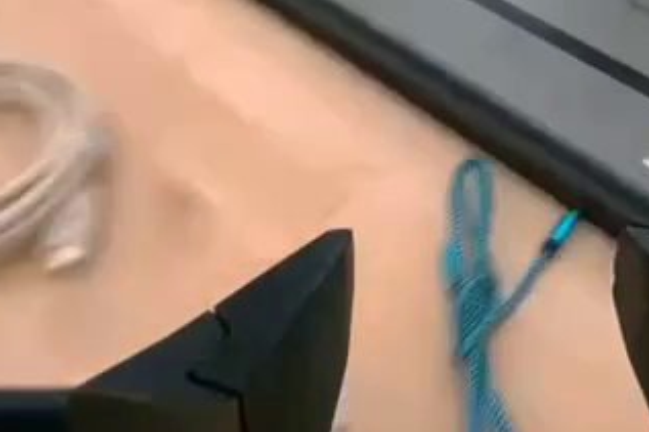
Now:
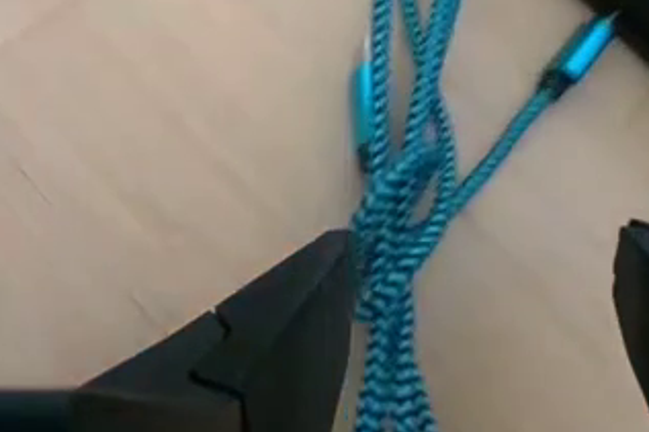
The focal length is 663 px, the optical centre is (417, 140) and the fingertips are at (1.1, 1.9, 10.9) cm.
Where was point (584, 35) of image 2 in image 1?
[562, 221]
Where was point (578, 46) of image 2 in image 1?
[559, 226]
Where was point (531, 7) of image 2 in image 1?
[535, 213]
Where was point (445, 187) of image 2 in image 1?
[498, 303]
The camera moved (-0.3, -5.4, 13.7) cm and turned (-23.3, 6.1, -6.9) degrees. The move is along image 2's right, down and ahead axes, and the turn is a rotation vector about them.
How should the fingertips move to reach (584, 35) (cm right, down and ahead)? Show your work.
Same point in image 1: (562, 221)
Lens distortion: small
With the camera's turn undone = (562, 221) rotated by (23.3, -6.1, 6.9) degrees = (498, -40)
Shift in x = 498 - 584 = -86 px
Pixels from centre = 498 - 417 = 81 px
Depth = (focal length * move right - pixels from centre * move ahead) / shift = (663 * (-0.3) - 81 * 13.7) / (-86) = (-198.9 - 1109.7) / (-86) = -1308.6 / (-86) = 15.2 cm
Right of the camera = (x - centre x) * depth / focal length = (584 - 417) * 15.2 / 663 = 3.8 cm
Down from the camera = (y - centre y) * depth / focal length = (35 - 140) * 15.2 / 663 = -2.4 cm
Offset = (right, down, depth) - fingertips = (3.8, -2.4, 15.2) - (1.1, 1.9, 10.9) = (2.7, -4.3, 4.3) cm
Between the fingers? no
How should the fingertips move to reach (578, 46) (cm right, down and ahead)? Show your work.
Same point in image 1: (559, 226)
Lens distortion: small
With the camera's turn undone = (559, 226) rotated by (23.3, -6.1, 6.9) degrees = (494, -35)
Shift in x = 494 - 578 = -84 px
Pixels from centre = 494 - 417 = 77 px
Depth = (focal length * move right - pixels from centre * move ahead) / shift = (663 * (-0.3) - 77 * 13.7) / (-84) = (-198.9 - 1054.9) / (-84) = -1253.8 / (-84) = 14.9 cm
Right of the camera = (x - centre x) * depth / focal length = (578 - 417) * 14.9 / 663 = 3.6 cm
Down from the camera = (y - centre y) * depth / focal length = (46 - 140) * 14.9 / 663 = -2.1 cm
Offset = (right, down, depth) - fingertips = (3.6, -2.1, 14.9) - (1.1, 1.9, 10.9) = (2.5, -4.0, 4.0) cm
Between the fingers? no
